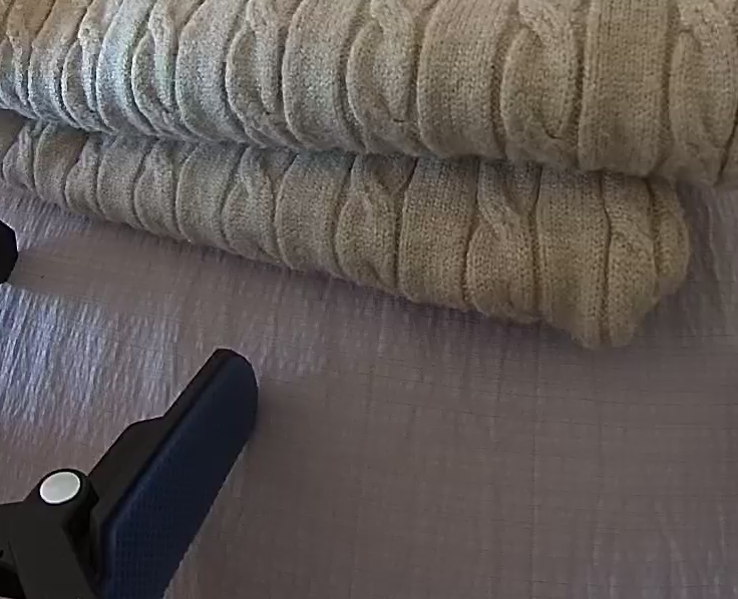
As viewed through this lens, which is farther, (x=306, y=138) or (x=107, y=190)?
(x=107, y=190)

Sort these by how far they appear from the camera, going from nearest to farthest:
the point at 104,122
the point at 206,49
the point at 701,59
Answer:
the point at 701,59 < the point at 206,49 < the point at 104,122

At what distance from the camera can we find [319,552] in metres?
0.106

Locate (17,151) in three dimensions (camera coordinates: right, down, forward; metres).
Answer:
(-0.102, -0.035, 0.151)

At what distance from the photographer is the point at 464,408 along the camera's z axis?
0.112 m

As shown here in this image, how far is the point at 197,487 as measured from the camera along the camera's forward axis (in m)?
0.096

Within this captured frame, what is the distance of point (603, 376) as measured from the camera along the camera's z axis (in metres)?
0.109

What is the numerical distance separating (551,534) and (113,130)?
0.121 metres

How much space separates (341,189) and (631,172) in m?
0.052

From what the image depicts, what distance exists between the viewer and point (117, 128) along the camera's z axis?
0.127 metres

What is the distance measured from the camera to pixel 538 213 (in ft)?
0.323

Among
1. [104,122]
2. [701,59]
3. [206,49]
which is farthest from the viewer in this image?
[104,122]

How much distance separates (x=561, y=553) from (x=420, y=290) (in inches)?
2.06

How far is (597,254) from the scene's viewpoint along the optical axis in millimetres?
93

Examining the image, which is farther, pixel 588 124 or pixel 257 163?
pixel 257 163

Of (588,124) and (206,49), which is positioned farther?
(206,49)

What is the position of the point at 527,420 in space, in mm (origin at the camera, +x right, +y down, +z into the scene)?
(28, 22, 109)

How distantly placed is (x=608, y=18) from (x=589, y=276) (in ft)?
0.134

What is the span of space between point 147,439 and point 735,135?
0.100 meters

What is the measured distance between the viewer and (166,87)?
0.111m

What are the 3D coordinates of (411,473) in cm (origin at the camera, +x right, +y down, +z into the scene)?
(0.7, 3.2, 10.9)

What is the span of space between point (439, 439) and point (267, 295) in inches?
1.88

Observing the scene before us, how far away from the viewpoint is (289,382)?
0.122m
